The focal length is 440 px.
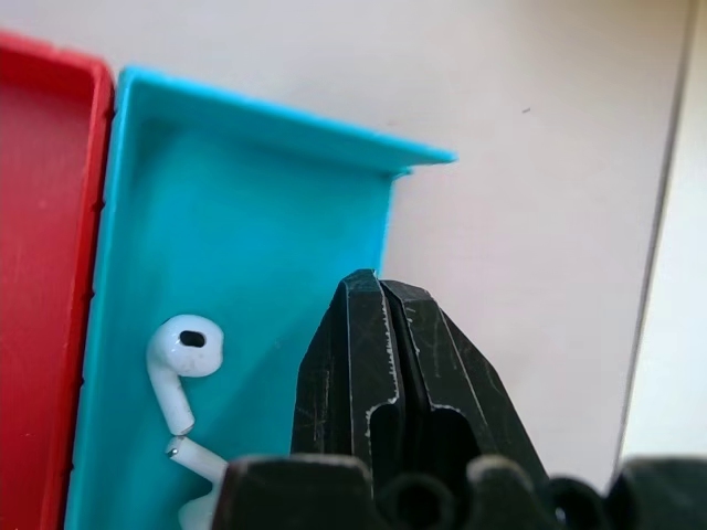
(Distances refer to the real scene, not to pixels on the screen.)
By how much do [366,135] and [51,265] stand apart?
72 millimetres

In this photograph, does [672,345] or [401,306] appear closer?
[401,306]

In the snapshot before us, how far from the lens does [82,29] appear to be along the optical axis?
0.294 feet

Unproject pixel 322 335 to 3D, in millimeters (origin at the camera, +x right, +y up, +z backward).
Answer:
(-4, -12, -76)

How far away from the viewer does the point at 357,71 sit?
118 millimetres

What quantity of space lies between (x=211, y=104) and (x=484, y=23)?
100 millimetres

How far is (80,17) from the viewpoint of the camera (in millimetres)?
89

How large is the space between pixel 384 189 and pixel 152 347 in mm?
70

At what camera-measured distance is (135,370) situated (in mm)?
98

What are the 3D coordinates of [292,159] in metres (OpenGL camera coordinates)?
(-0.014, 0.026, -0.107)

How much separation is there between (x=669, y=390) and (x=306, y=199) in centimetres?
19.3

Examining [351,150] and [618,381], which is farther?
[618,381]

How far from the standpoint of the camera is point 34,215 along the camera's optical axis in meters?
0.09

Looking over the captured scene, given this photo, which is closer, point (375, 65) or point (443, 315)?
point (443, 315)

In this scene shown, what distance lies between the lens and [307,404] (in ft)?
0.20

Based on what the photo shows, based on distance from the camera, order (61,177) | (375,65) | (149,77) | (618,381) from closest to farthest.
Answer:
(149,77) < (61,177) < (375,65) < (618,381)

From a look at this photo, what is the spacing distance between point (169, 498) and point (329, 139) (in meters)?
0.09

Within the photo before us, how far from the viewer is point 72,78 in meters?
0.08

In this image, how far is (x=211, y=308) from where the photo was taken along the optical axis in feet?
0.34

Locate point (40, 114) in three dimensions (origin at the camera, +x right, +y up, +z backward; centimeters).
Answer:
(-6.3, 3.1, -8.8)

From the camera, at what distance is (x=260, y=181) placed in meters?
0.10

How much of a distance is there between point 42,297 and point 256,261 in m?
0.05

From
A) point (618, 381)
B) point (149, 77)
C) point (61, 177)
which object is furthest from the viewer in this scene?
point (618, 381)
